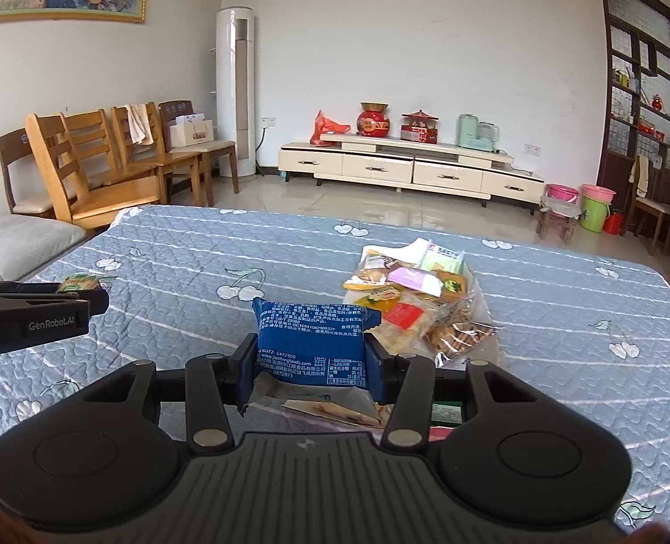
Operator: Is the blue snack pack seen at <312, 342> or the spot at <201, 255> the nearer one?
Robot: The blue snack pack seen at <312, 342> is closest.
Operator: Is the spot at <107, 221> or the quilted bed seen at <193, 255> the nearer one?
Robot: The quilted bed seen at <193, 255> is closest.
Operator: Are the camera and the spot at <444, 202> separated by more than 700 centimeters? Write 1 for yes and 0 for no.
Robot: 0
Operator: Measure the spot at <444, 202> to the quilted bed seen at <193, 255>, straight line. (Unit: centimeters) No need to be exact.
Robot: Somewhere around 248 centimeters.
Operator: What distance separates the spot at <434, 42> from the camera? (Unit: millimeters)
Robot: Looks like 2231 millimeters.
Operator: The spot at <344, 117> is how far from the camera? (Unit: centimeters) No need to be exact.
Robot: Approximately 275 centimeters.
